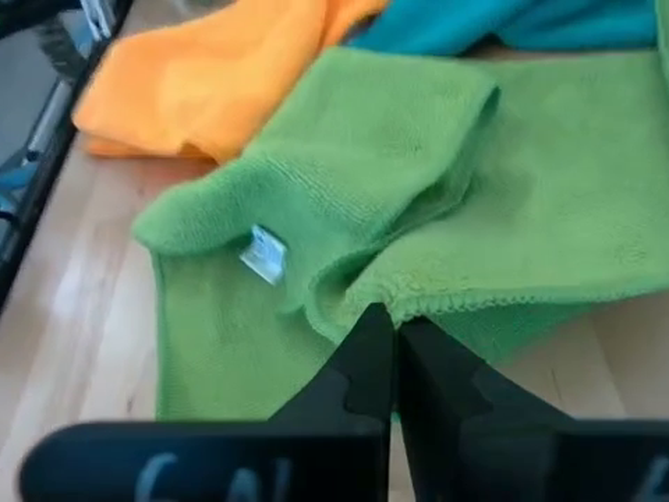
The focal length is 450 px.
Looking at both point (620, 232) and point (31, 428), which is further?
point (31, 428)

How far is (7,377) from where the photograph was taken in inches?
10.39

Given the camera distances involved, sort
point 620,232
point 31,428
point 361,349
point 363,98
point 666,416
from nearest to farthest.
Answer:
1. point 361,349
2. point 666,416
3. point 620,232
4. point 363,98
5. point 31,428

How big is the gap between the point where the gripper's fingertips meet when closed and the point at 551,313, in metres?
0.081

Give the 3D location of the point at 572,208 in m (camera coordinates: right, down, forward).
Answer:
(0.096, -0.017, 0.178)

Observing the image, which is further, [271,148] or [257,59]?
[257,59]

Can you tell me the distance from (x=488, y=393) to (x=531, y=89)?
199mm

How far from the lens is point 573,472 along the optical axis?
0.118 ft

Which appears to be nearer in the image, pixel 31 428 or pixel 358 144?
pixel 358 144

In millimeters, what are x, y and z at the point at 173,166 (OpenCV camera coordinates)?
(-108, -57, 309)

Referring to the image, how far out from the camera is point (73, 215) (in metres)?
0.326

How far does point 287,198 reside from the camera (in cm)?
18.4

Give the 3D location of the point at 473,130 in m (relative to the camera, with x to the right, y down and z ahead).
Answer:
(0.059, -0.052, 0.191)

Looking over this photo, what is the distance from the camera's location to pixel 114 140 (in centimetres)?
30.3

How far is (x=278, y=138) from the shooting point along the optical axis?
0.196m

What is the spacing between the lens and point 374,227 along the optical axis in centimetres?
16.6

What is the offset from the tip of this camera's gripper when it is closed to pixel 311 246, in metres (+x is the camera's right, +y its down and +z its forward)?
(-0.025, -0.021, 0.081)

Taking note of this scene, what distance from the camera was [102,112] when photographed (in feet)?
0.998

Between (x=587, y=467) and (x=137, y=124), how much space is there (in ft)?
1.010

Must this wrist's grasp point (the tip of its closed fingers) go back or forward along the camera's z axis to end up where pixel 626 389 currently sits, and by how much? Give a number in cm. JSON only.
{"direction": "forward", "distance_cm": 3.5}

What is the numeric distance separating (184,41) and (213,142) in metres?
0.114

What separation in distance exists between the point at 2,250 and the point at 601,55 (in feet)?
1.298

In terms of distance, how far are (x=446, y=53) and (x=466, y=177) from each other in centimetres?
9.6

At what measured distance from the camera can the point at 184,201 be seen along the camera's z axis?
205mm

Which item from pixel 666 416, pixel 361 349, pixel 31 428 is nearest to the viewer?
pixel 361 349

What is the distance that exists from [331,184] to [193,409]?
0.375ft

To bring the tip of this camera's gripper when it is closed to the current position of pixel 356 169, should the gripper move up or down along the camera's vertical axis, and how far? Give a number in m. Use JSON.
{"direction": "up", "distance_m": 0.051}
